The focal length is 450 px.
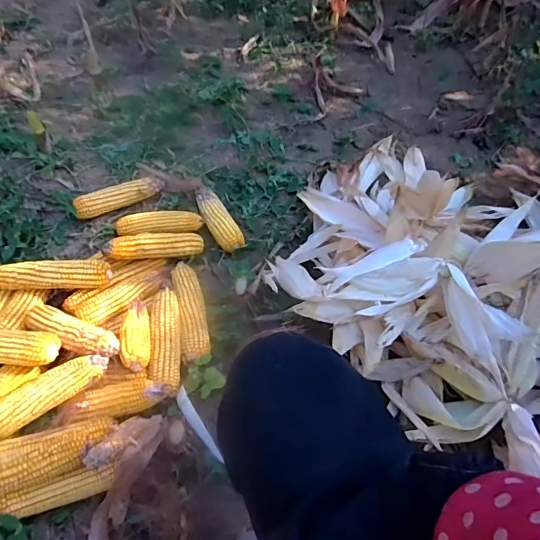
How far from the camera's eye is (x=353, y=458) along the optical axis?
0.37 m

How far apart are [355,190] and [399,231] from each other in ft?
0.70

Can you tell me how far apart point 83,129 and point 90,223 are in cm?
35.5

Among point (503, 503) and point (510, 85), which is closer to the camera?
point (503, 503)

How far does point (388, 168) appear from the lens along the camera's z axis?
3.275ft

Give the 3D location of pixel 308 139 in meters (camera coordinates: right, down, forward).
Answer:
(0.107, -0.363, 1.244)

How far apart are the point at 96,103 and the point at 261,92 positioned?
1.566 feet

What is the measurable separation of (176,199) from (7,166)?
41.5 cm

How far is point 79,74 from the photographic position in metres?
1.39

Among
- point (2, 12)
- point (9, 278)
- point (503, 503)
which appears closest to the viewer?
point (503, 503)

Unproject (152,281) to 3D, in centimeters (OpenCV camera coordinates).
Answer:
(-22.7, 2.2, 86.6)

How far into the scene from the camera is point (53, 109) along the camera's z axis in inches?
49.81

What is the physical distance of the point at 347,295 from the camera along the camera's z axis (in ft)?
2.54

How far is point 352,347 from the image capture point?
752 millimetres

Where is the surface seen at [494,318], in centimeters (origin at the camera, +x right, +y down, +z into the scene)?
(33.2, 7.2, 66.2)

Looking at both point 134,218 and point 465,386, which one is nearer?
point 465,386

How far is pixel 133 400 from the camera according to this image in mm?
695

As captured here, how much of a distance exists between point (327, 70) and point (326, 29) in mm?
281

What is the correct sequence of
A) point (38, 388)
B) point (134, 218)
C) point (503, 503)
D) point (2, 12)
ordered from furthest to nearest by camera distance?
point (2, 12) > point (134, 218) > point (38, 388) > point (503, 503)

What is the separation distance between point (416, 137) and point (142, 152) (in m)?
0.76

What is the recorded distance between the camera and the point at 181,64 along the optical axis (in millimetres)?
1425

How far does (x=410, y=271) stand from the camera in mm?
768
